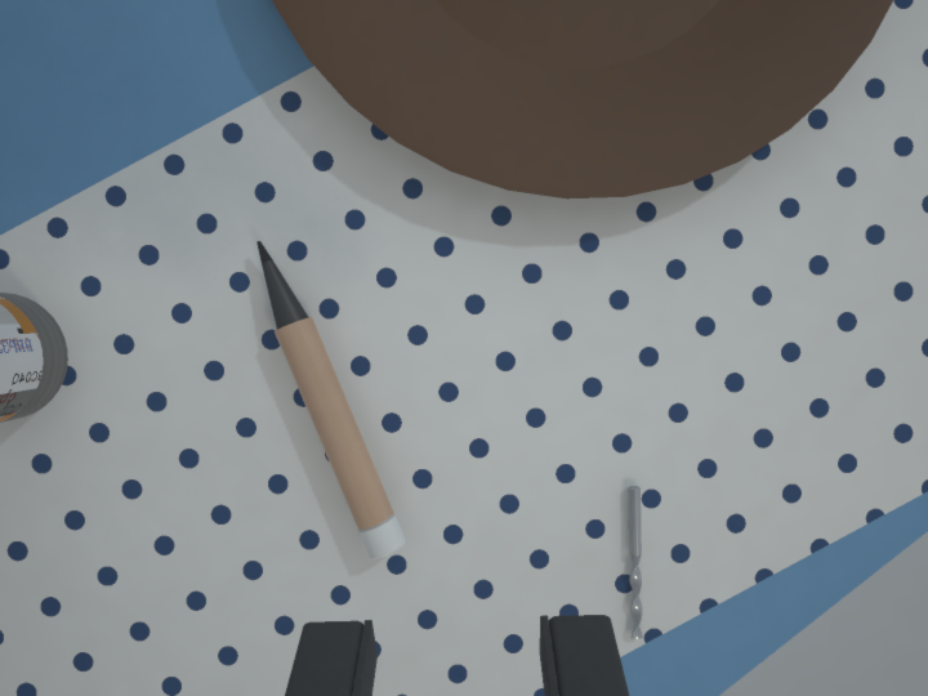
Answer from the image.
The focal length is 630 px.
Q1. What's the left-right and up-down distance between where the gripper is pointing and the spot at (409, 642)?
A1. 21 millimetres left, then 107 millimetres down

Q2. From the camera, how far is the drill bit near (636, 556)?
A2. ~245 millimetres

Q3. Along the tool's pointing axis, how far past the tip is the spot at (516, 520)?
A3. ~102 millimetres

